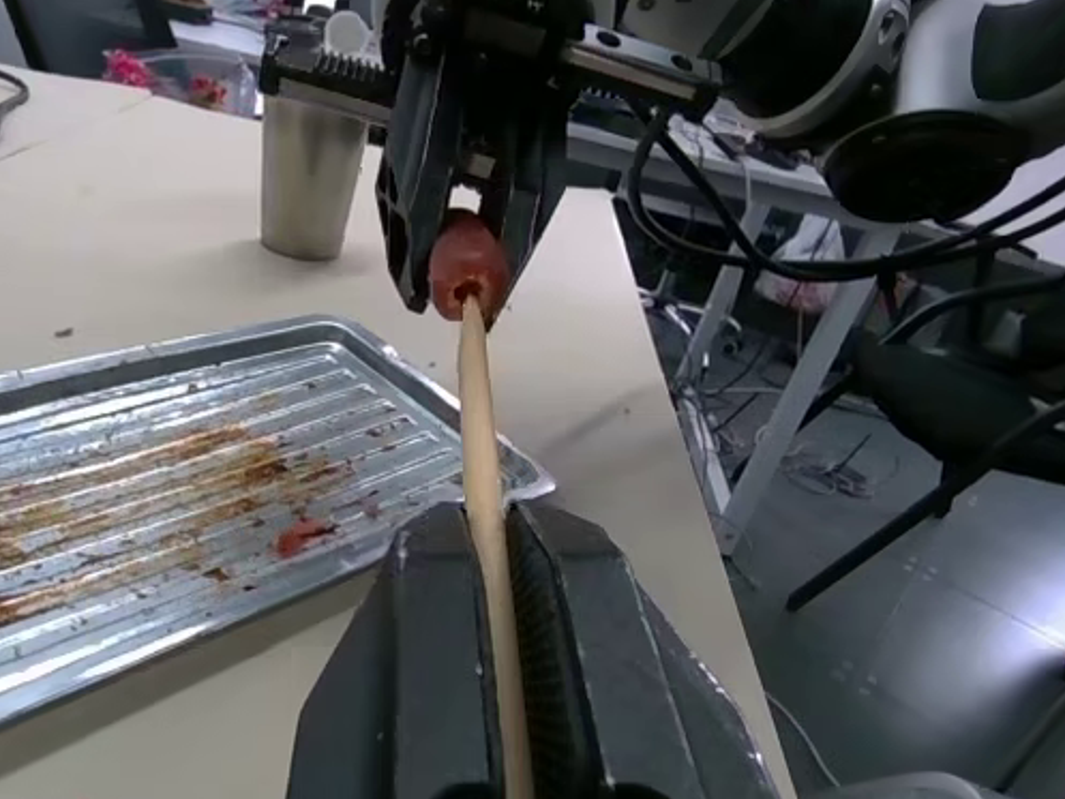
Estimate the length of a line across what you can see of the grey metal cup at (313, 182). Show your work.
Physical size ≈ 4.9 cm
Edge pixels: (263, 173), (351, 190)
Apparent size = sqrt((351 - 263)^2 + (190 - 173)^2) = 90 px
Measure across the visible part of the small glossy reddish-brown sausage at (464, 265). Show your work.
Physical size ≈ 1.5 cm
Edge pixels: (432, 262), (508, 271)
Apparent size = sqrt((508 - 432)^2 + (271 - 262)^2) = 77 px
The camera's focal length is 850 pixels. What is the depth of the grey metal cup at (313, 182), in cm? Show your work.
Depth = focal length * physical size / apparent size = 850 * 4.9 / 90 = 46.3 cm
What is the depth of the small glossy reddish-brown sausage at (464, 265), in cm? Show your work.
Depth = focal length * physical size / apparent size = 850 * 1.5 / 77 = 16.6 cm
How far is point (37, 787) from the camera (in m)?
0.188
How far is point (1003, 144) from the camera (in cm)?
29.1
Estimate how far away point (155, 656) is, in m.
0.217
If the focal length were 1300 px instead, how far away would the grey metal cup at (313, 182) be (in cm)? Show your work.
Depth = focal length * physical size / apparent size = 1300 * 4.9 / 90 = 70.8 cm
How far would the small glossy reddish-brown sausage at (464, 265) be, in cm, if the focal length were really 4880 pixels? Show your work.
Depth = focal length * physical size / apparent size = 4880 * 1.5 / 77 = 95.1 cm
